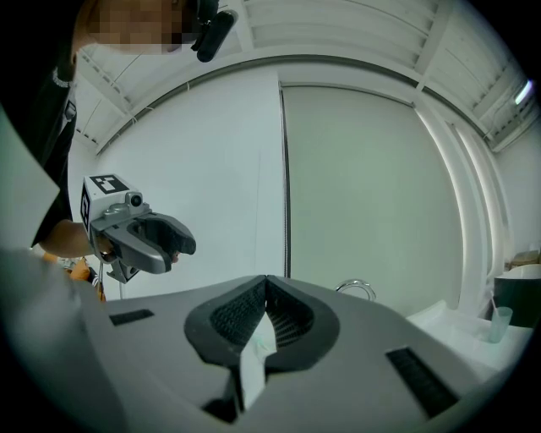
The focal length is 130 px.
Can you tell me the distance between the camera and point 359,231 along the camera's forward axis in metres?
0.560

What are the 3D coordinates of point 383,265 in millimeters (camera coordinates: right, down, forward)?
(584, 260, 500)

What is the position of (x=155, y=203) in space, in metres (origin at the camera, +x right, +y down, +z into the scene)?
(-0.639, -0.062, 0.573)

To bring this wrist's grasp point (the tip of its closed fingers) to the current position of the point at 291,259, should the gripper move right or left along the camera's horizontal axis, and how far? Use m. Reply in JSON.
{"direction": "right", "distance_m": 0.111}

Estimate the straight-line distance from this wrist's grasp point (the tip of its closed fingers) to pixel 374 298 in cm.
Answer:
40.4

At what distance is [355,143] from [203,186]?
0.922m

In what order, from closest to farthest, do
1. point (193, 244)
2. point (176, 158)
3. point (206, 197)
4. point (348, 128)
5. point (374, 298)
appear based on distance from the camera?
point (193, 244), point (374, 298), point (206, 197), point (176, 158), point (348, 128)

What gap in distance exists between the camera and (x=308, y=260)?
57.1cm

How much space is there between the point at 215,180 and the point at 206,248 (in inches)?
11.44

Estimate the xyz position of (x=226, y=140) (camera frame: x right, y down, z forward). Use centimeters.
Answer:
(-21.6, -37.5, 58.0)

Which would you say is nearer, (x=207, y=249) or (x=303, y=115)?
(x=207, y=249)

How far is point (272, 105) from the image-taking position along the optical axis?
1.981 ft

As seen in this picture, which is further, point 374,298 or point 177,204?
point 177,204

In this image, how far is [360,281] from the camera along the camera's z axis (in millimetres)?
304

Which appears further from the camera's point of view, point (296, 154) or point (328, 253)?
point (296, 154)

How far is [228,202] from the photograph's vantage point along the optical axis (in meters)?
0.495

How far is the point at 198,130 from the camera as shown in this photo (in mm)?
652

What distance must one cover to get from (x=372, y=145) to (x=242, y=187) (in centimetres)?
87.6

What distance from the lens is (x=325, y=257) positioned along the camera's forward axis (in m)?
0.561

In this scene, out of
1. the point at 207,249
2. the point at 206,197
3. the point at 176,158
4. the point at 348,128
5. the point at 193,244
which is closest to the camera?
the point at 193,244

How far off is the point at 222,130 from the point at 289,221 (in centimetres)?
61.3

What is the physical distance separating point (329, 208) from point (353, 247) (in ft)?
0.753

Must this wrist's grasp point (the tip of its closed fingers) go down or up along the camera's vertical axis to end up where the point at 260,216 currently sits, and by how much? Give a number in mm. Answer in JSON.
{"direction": "up", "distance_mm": 44}

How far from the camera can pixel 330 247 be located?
568 mm

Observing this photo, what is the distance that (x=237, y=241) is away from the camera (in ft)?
1.483

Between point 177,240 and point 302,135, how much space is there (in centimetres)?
85.8

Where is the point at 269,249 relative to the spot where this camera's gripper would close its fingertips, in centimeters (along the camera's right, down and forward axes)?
(0.7, 6.8, 32.1)
